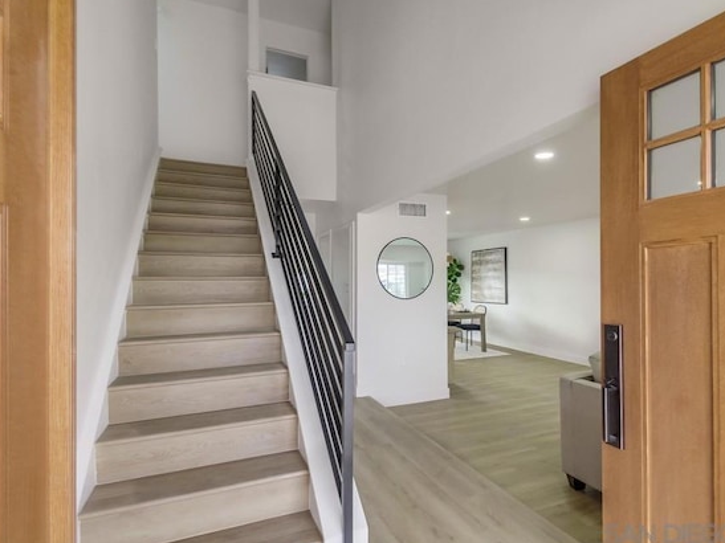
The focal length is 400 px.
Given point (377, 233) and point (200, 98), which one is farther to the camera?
point (200, 98)

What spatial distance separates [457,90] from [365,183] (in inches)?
64.5

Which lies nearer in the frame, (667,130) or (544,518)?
(667,130)

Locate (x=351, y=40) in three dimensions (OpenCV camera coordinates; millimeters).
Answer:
(-104, -2486, 4266)

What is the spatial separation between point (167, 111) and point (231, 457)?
4748mm

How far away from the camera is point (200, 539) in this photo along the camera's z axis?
5.27 feet

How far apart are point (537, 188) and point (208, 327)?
378cm

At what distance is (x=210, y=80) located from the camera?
535cm

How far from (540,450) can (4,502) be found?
332 cm

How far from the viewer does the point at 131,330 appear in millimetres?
2343

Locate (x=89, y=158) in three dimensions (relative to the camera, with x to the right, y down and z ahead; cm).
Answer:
(-118, -49, 179)

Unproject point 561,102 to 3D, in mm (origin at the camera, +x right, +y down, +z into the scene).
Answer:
(871, -738, 1682)

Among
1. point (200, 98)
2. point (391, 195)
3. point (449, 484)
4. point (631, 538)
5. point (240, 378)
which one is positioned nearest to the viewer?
point (631, 538)

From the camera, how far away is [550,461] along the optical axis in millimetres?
3000

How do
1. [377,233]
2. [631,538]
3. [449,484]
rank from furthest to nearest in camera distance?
[377,233]
[449,484]
[631,538]

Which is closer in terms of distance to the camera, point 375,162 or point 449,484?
point 449,484

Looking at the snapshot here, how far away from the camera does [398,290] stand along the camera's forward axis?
15.1 feet

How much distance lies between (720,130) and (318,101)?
4183 mm

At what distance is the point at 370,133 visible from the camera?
377 cm

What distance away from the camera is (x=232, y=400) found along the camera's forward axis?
2065 millimetres

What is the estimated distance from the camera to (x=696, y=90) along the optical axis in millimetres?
1195

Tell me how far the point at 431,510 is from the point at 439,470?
0.44m

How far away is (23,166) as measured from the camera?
102 cm
